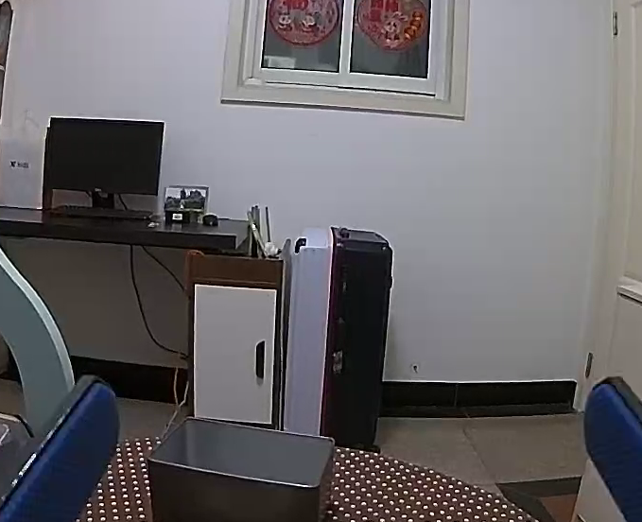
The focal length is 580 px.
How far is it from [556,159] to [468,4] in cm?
79.1

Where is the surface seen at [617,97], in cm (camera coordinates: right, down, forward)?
(130.6, -70.3, 227.0)

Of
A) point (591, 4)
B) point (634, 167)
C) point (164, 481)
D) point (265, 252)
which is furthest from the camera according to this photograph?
point (591, 4)

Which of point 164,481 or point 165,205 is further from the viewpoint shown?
point 165,205

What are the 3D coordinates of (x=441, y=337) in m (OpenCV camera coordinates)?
(0.521, 0.336, 2.512)

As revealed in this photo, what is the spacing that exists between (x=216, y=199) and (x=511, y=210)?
4.151 feet

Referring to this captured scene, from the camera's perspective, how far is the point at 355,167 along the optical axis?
2.405 metres

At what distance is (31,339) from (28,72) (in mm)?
1816

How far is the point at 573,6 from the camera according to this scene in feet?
7.647

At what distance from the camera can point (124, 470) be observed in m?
0.537

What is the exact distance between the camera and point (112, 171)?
7.345 ft

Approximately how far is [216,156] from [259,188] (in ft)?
0.738

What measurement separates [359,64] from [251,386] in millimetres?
1429

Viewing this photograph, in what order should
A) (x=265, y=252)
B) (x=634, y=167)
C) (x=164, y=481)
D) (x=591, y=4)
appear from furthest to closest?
(x=591, y=4) > (x=634, y=167) > (x=265, y=252) > (x=164, y=481)

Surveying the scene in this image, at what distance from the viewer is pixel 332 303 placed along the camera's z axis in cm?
190.9

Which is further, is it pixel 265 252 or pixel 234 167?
pixel 234 167

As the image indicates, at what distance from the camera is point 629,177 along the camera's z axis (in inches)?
85.94

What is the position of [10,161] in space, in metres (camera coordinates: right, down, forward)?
(-1.355, -0.409, 2.269)

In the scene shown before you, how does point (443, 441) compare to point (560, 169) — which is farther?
point (560, 169)

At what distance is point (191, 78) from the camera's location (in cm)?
232.2

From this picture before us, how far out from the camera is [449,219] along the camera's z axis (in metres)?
2.447

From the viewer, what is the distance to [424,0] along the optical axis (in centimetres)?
239.1

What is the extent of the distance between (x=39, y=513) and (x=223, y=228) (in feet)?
6.555
